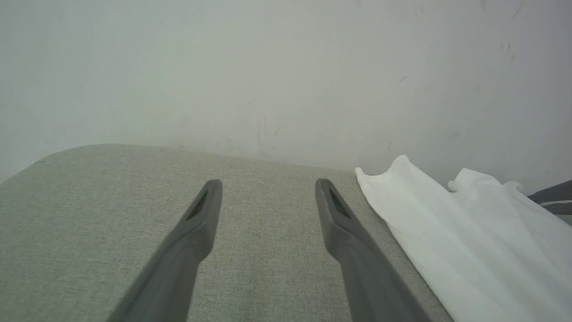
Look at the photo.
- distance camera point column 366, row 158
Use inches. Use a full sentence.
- The estimated depth of point column 366, row 158 from the camera is 20.2 in.
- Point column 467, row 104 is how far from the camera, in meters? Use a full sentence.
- The depth of point column 467, row 104 is 0.457 m.
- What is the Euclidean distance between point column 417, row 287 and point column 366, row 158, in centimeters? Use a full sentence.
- Measured in 3D, the distance from point column 417, row 287 to point column 366, row 158 is 34.4 cm.
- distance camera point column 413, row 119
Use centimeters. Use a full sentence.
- The z-distance from the camera to point column 413, row 119 is 47.0 cm.
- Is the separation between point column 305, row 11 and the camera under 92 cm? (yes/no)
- yes
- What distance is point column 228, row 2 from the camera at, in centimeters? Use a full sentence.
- Point column 228, row 2 has a depth from the camera of 36.0 cm.
